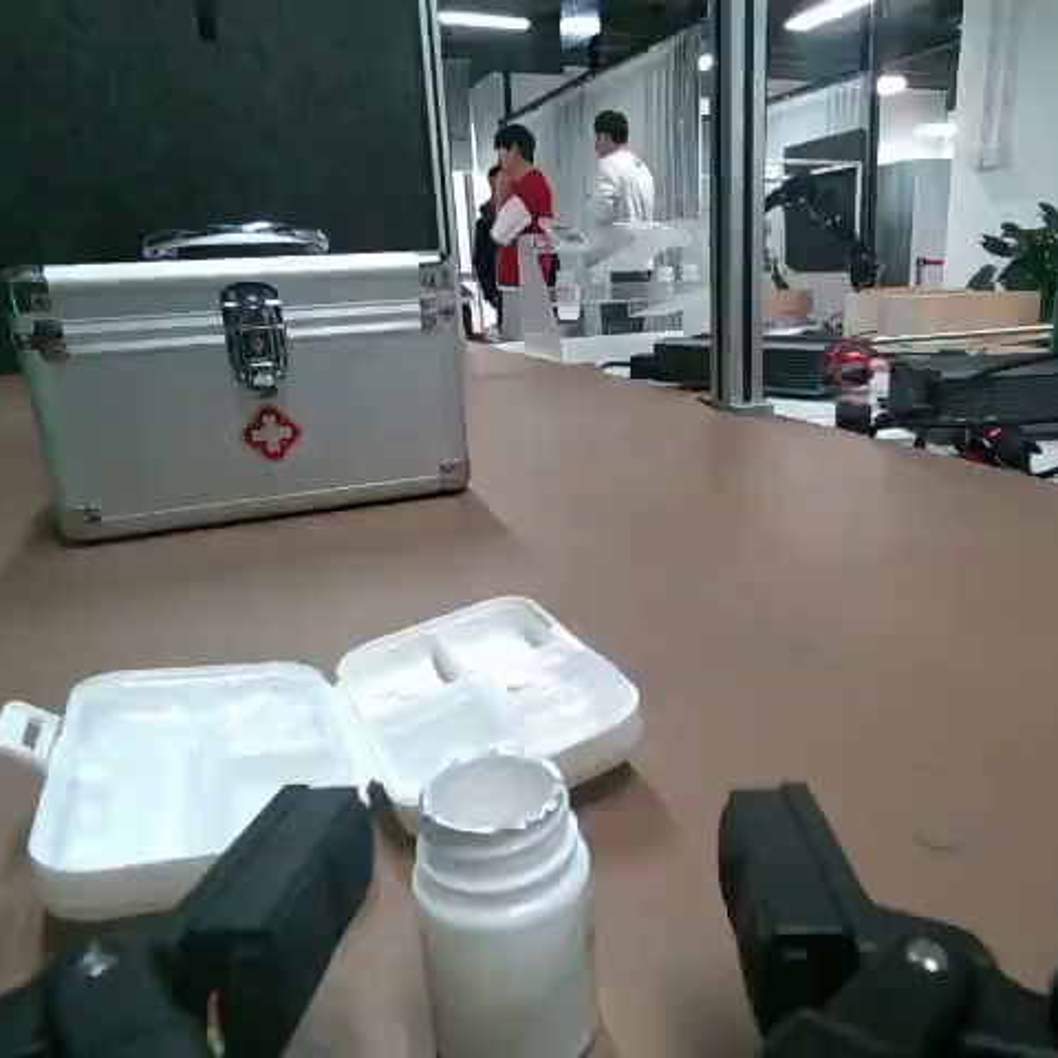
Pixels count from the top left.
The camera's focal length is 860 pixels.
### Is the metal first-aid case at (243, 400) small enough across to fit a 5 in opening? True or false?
False

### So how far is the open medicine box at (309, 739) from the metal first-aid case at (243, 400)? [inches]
12.6

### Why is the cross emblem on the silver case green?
It's not green; it's red and white.

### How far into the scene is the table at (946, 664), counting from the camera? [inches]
12.3

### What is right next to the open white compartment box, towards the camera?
A white bottle with no cap.

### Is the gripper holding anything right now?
No, its jaws are open on either side of a white bottle without gripping it.

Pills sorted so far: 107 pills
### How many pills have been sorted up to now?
So far, 107 pills have been sorted.

